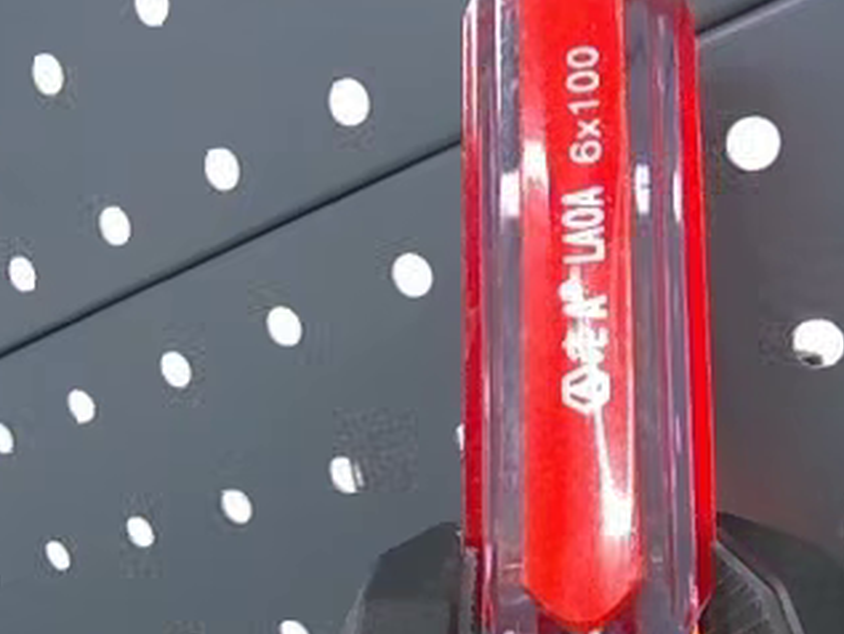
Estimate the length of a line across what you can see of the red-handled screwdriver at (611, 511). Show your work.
Physical span ≈ 2.2 cm
Edges: (466, 516), (711, 508)
Apparent span = √((711 - 466)² + (516 - 508)²) = 245 px
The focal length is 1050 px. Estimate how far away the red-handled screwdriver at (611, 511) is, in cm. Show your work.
Distance = focal length · physical span / apparent span = 1050 · 2.2 / 245 = 9.4 cm
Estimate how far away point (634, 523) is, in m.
0.09
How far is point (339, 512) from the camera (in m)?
0.18
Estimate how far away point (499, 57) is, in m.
0.09
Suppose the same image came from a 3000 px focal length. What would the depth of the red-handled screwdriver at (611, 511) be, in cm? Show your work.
Distance = focal length · physical span / apparent span = 3000 · 2.2 / 245 = 26.9 cm
